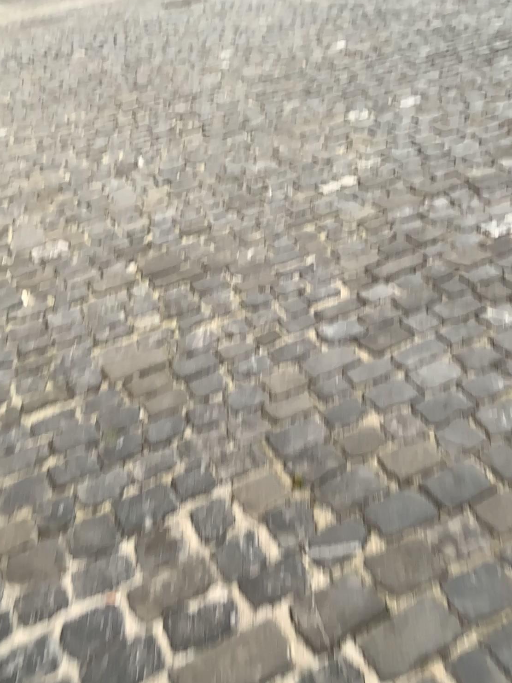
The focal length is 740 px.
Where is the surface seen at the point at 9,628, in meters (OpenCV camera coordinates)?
(-0.56, 0.65, 1.71)

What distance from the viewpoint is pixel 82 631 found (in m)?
1.67

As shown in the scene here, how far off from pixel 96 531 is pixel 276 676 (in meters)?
0.63

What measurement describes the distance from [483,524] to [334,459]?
0.42 metres

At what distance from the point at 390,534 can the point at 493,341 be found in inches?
32.7

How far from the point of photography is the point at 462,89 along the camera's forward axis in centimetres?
470

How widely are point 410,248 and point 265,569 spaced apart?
160 centimetres

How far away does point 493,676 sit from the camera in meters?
1.40

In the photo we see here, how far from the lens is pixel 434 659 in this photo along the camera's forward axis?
1.45m

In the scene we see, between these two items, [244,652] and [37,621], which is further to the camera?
[37,621]

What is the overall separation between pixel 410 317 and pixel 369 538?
3.13 ft

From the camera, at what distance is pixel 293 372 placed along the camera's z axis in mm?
2328

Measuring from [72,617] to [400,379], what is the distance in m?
1.11

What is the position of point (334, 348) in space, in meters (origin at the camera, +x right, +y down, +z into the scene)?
(0.26, 0.02, 2.40)

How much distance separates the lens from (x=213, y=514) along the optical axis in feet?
6.17

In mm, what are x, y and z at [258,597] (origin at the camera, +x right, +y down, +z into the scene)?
(6, 564, 1649)

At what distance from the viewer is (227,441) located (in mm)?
2102

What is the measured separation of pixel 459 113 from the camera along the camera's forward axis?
429 centimetres

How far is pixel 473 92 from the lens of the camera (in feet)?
15.1
